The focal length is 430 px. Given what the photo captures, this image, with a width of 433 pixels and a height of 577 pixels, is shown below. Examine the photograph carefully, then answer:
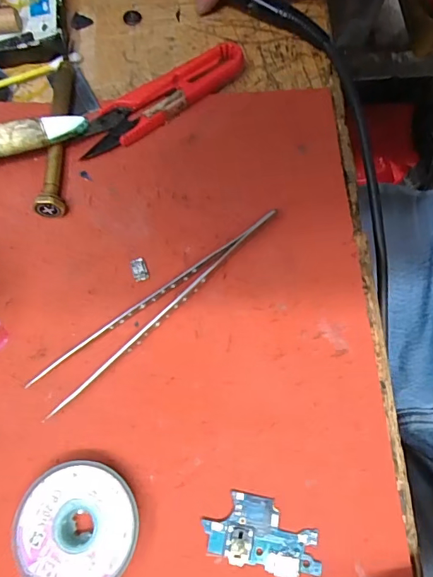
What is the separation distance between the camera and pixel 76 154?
0.220m

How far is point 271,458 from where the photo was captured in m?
0.177

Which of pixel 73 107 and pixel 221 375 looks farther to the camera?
pixel 73 107

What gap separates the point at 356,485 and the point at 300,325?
0.068 m

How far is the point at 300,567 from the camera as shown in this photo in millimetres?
163

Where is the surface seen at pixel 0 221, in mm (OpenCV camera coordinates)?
(-105, -32, 210)

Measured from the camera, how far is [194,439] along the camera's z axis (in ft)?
0.588

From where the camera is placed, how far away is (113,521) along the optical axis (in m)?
0.159

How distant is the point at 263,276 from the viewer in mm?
202

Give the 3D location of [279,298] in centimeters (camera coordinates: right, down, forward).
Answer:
(2.9, 0.5, 19.9)

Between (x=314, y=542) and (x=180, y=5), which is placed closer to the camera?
(x=314, y=542)

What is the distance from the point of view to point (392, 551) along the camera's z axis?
0.545 feet

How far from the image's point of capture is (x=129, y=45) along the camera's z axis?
9.78 inches

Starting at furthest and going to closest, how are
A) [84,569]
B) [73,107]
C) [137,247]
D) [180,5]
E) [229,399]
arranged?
[180,5] → [73,107] → [137,247] → [229,399] → [84,569]

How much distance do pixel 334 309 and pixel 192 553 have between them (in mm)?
116

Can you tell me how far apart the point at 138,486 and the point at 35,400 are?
0.057m

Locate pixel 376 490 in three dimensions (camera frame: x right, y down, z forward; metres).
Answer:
(0.065, 0.082, 0.174)

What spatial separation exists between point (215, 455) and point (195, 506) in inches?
0.81

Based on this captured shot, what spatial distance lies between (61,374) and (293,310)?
10.7cm

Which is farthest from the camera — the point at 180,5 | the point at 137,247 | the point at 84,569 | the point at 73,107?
the point at 180,5

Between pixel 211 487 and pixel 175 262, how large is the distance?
0.324ft

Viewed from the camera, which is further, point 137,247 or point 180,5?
point 180,5

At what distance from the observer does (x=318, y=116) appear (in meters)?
0.230
